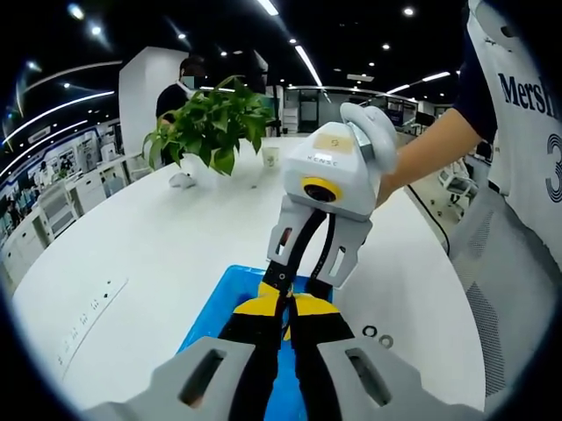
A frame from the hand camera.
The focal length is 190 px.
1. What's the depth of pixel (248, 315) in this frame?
0.082m
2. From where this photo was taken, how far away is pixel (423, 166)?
0.180m
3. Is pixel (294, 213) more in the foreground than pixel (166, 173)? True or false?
true
